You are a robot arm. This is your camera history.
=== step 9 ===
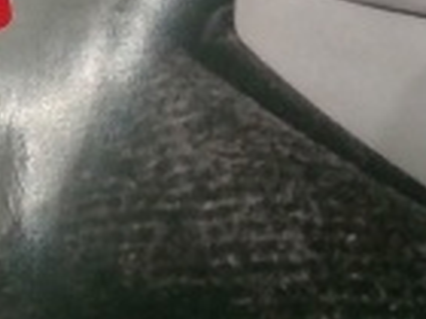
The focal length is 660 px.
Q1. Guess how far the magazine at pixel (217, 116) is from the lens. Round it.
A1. 9 cm

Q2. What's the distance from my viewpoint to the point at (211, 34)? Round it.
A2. 10 cm

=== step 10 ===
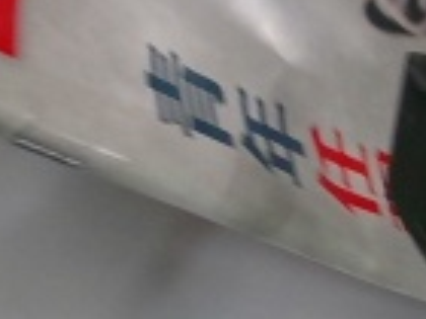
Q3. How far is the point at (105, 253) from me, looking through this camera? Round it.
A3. 19 cm

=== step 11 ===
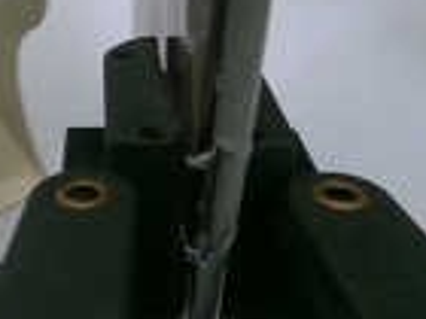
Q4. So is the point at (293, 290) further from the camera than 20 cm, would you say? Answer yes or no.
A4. no

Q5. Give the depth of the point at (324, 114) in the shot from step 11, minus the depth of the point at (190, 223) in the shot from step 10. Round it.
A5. 20 cm

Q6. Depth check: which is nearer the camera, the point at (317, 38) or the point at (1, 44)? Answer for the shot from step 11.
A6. the point at (1, 44)

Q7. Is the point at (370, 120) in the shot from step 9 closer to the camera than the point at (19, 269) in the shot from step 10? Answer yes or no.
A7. yes

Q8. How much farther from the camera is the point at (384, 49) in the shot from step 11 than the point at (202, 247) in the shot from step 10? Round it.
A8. 24 cm

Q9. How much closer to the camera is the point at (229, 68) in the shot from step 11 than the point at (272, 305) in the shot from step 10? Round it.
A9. 13 cm

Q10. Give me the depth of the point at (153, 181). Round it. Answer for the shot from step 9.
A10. 9 cm

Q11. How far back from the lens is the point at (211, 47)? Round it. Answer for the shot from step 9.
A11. 10 cm

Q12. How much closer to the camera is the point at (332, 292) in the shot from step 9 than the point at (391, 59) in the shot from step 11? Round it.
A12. 34 cm

